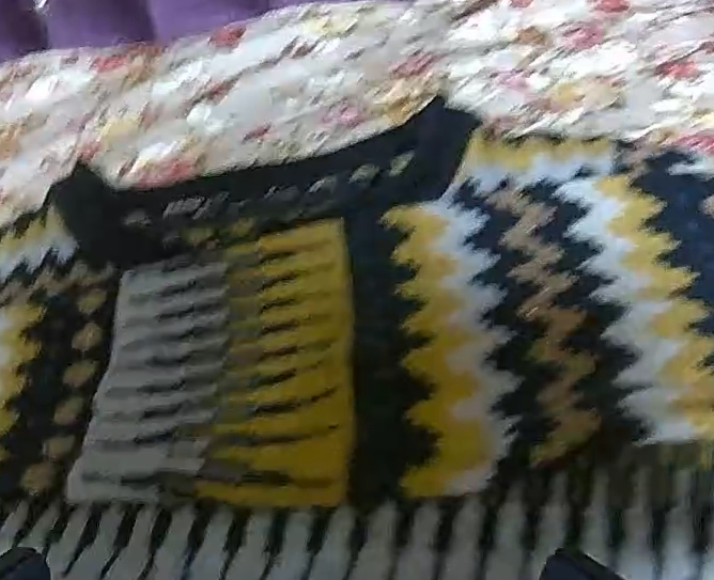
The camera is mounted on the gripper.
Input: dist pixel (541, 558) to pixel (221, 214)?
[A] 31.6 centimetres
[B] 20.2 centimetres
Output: [B]
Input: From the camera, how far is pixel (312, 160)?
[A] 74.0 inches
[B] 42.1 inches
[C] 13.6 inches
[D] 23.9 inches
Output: [C]
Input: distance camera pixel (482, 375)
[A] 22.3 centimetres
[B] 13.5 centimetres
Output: [A]
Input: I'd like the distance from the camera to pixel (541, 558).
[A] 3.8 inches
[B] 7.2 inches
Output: [B]
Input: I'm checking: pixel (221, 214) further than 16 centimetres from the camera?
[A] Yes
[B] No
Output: [A]
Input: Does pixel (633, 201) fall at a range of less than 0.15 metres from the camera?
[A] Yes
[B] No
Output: [B]
